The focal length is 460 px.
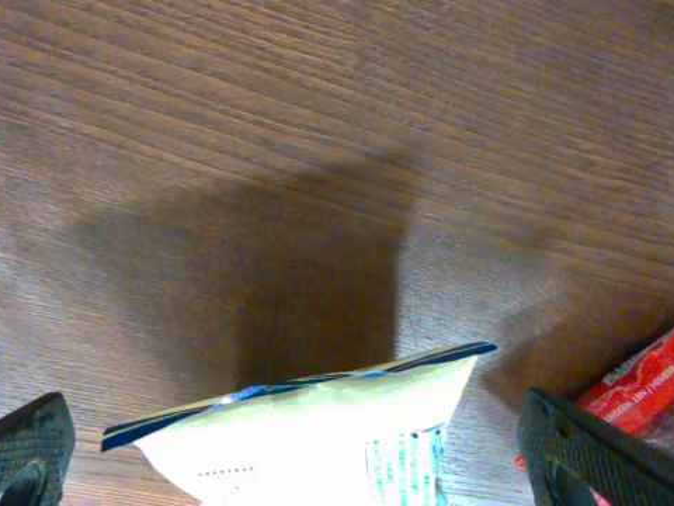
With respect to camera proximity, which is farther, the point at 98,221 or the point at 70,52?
the point at 98,221

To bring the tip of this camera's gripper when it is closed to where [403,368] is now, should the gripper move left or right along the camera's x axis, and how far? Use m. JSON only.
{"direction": "right", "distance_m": 0.032}

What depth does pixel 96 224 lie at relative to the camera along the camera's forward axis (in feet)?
0.587

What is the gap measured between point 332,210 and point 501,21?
9.3 cm

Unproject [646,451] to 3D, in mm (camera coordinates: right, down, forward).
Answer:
(48, 31, 75)

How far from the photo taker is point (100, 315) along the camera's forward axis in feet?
0.638

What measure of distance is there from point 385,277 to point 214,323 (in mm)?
80

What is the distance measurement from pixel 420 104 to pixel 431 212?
0.044 metres

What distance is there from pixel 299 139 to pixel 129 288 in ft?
0.318

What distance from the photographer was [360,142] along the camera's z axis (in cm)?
18.1

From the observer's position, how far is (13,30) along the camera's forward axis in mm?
150

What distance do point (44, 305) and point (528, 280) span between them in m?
0.217

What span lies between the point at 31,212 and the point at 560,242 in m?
0.225

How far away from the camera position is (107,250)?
0.184 meters

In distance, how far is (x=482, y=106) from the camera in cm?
18.2

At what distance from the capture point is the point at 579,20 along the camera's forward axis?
17.5cm

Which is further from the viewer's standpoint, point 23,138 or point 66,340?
point 66,340

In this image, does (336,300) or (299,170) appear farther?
(336,300)

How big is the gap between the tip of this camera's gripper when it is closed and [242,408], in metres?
0.069

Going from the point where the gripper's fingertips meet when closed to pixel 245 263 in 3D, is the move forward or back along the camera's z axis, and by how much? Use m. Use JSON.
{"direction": "forward", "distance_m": 0.099}

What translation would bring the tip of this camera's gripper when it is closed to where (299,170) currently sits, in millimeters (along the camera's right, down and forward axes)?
(-6, -67, 87)

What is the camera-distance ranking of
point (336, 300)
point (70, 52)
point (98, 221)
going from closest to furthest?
1. point (70, 52)
2. point (98, 221)
3. point (336, 300)

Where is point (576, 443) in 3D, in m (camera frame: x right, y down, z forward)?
(0.041, 0.032, 0.081)

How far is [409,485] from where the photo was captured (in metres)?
0.176

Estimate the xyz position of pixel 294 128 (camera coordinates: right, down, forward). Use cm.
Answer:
(-1.7, -4.8, 17.5)

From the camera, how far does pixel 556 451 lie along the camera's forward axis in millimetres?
85

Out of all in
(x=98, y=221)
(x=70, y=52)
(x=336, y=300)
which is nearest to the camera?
(x=70, y=52)
